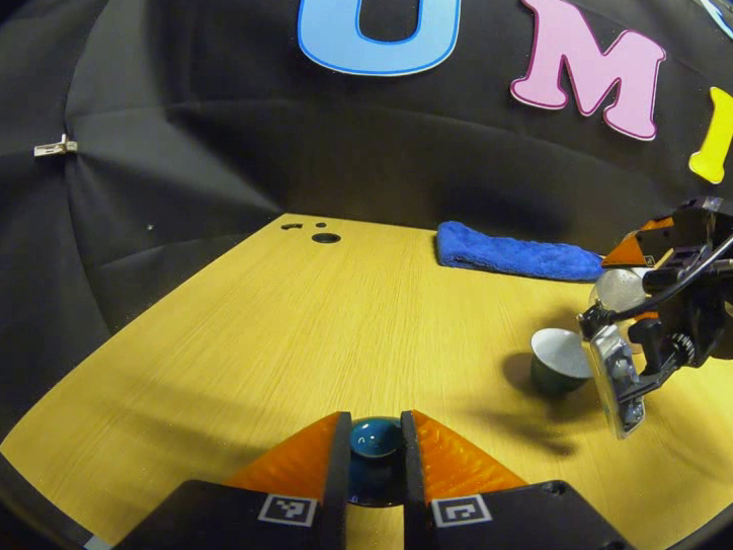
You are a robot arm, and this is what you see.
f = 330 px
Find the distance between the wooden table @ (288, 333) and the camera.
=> About 342 millimeters.
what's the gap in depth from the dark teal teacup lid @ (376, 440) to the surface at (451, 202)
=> About 539 millimeters.
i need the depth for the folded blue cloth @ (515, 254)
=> About 596 millimeters.
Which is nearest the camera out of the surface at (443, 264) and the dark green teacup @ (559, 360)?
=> The dark green teacup @ (559, 360).
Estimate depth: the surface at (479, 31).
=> About 405 millimeters.
